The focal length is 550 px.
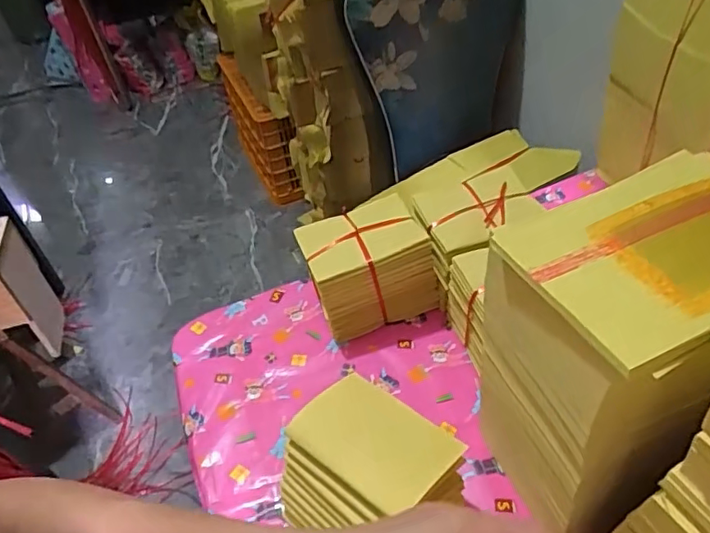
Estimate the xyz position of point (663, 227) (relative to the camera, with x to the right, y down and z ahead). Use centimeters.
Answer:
(24.2, -3.1, 42.8)

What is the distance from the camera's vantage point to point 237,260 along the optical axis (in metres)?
1.909

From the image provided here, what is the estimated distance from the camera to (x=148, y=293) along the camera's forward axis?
200.3 cm

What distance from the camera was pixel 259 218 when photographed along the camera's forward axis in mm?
2066

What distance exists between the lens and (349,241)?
74.1 centimetres

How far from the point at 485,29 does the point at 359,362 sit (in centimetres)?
91.2

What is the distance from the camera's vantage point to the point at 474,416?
68.0 centimetres

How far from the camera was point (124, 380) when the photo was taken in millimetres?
1712

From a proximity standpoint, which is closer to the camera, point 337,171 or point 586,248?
point 586,248

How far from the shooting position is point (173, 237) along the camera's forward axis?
2.115m

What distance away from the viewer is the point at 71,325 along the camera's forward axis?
6.065 feet

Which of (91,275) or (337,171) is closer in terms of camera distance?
(337,171)

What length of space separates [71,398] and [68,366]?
0.289m

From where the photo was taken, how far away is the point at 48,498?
0.333 metres

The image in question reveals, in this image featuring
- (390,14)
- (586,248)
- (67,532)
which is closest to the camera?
(67,532)

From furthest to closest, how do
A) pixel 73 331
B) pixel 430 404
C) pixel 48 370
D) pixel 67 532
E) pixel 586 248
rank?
pixel 73 331 > pixel 48 370 > pixel 430 404 > pixel 586 248 > pixel 67 532

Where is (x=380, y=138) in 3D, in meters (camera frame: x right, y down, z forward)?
(0.070, -0.354, 1.521)

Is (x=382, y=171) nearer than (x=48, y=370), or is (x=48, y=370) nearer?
(x=48, y=370)

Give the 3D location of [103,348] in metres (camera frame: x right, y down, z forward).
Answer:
(-0.792, 0.259, 1.757)

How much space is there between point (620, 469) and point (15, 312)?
122.2cm

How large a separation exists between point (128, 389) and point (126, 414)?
121 millimetres

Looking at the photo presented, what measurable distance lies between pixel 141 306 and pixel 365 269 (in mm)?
1456

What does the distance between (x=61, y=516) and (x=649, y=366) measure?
1.210 ft
